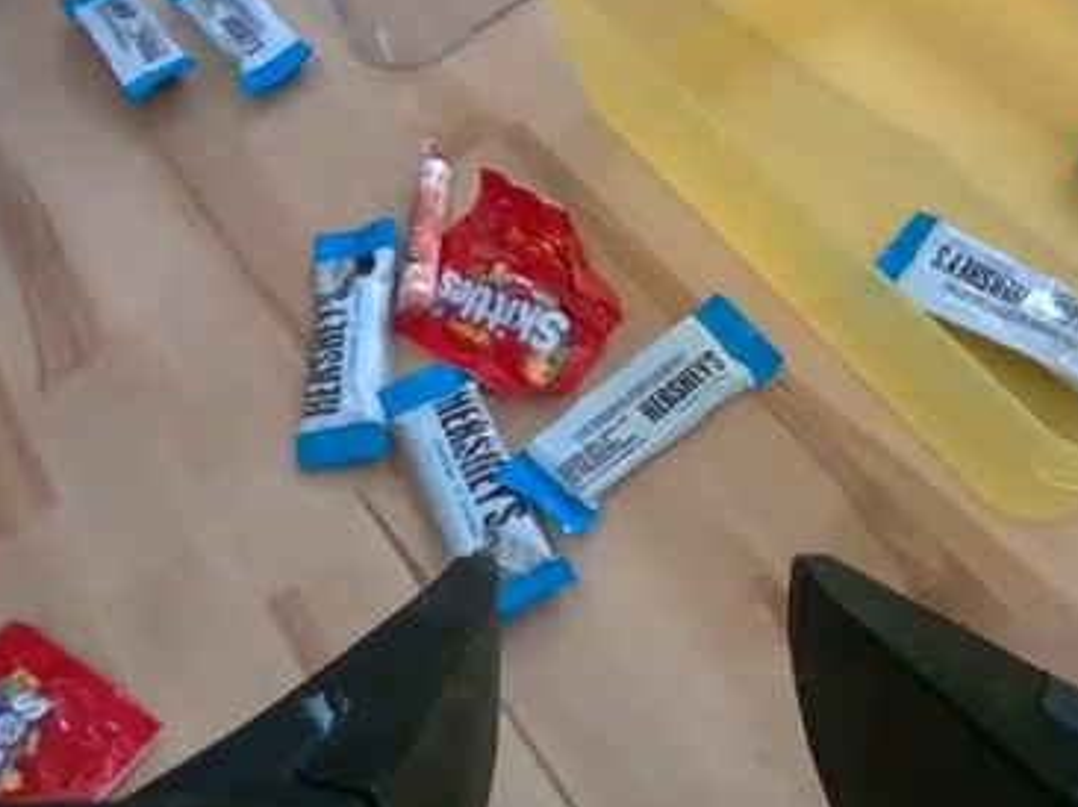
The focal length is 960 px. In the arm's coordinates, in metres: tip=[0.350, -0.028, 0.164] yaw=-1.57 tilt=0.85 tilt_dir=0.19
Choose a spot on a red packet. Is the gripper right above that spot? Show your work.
Red packet: at (519, 295)
Spot straight below the gripper: (745, 798)
Gap right in the picture ≈ -0.063 m
Gap up in the picture ≈ 0.162 m
Picture right, in the arm's axes = (cos(yaw), sin(yaw)) = (cos(-1.57), sin(-1.57)) = (0.001, -1.000)
Picture up, in the arm's axes = (-sin(yaw), cos(yaw)) = (1.000, 0.001)
Move = gap right × picture right + gap up × picture up = -0.063 × (0.001, -1.000) + 0.162 × (1.000, 0.001) = (0.162, 0.063) m
Target = tip + move = (0.350, -0.028) + (0.162, 0.063) = (0.512, 0.035) m
Distance to move = √(0.162² + 0.063²) = 0.174 m
Lined up (within 0.02 m)? 0.174 ≥ 0.02, so no
